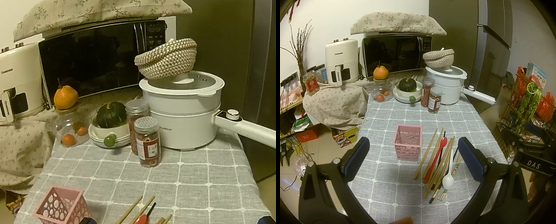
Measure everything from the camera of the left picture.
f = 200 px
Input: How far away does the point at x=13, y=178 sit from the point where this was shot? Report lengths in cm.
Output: 69.4 centimetres or so.
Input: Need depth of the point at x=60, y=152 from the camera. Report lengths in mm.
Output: 607 millimetres, roughly.
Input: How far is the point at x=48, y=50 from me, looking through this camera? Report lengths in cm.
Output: Approximately 60.6 centimetres.
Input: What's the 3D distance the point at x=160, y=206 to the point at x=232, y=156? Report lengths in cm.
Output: They're about 25.0 centimetres apart.
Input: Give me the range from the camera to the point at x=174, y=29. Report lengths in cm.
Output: Looks like 100.0 centimetres.
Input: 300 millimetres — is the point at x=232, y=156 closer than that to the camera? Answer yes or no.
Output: no
